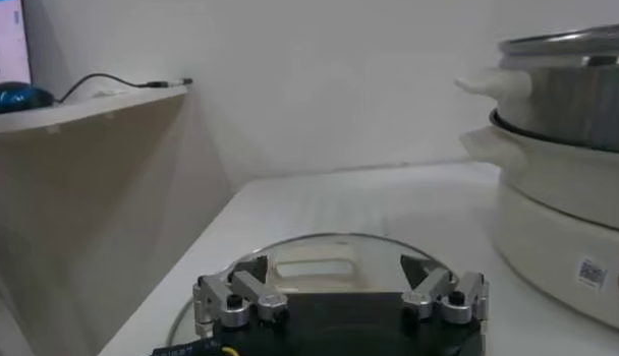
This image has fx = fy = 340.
- camera range to the spot at pixel [8, 143]: 76 cm.
- closest between the spot at pixel [392, 101] and the spot at pixel [99, 286]: The spot at pixel [392, 101].
- excess range of the spot at pixel [321, 24] relative to the spot at pixel [494, 348]: 35 cm.
- measured depth of the spot at pixel [330, 154]: 68 cm.
- range to the spot at pixel [249, 160]: 71 cm.
